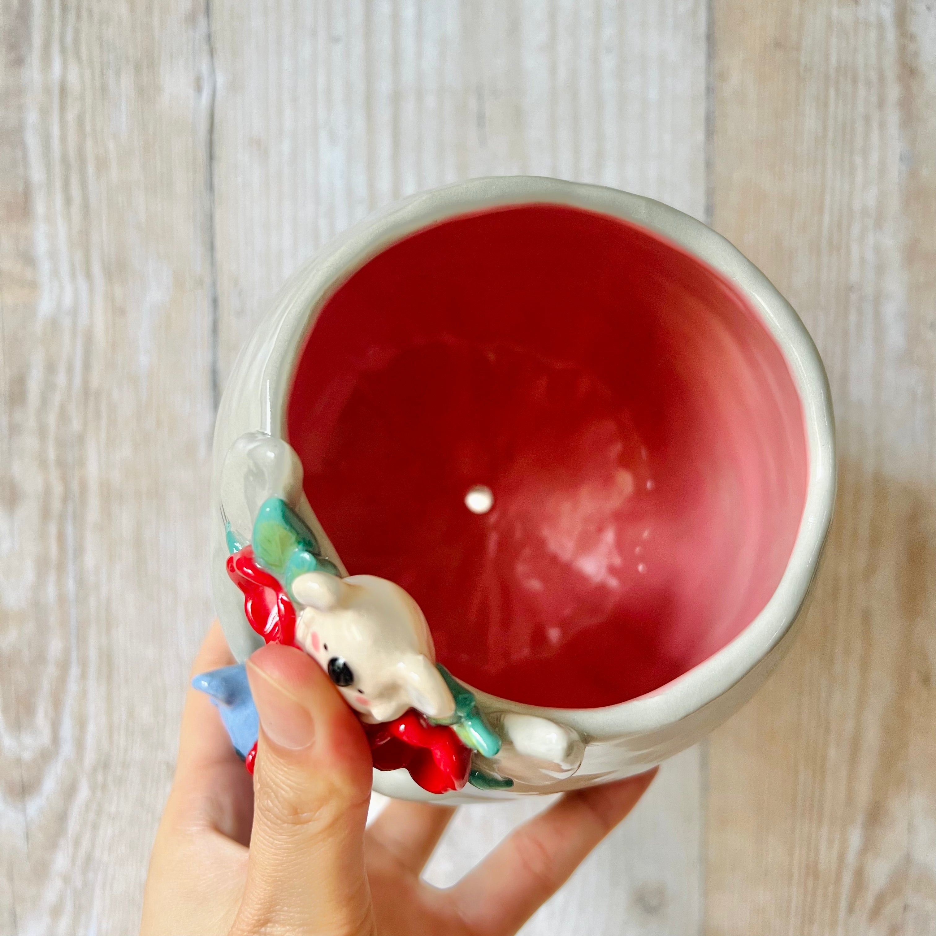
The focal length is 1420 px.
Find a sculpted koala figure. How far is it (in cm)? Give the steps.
Location: (371, 645)
Opposite edges: (303, 574), (442, 718)
Apparent span = sqrt((442 - 303)**2 + (718 - 574)**2) = 200 px
Real span ~ 3.4 cm
Depth = focal length * real span / apparent span = 1420 * 3.4 / 200 = 24.1 cm
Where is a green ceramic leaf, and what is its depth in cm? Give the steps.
Location: (469, 719)
Opposite edges: (437, 663), (491, 756)
Apparent span = sqrt((491 - 437)**2 + (756 - 663)**2) = 108 px
Real span ~ 1.9 cm
Depth = focal length * real span / apparent span = 1420 * 1.9 / 108 = 25.0 cm
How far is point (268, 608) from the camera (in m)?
0.26
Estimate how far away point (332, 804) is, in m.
0.27
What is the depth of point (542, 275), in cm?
35.4
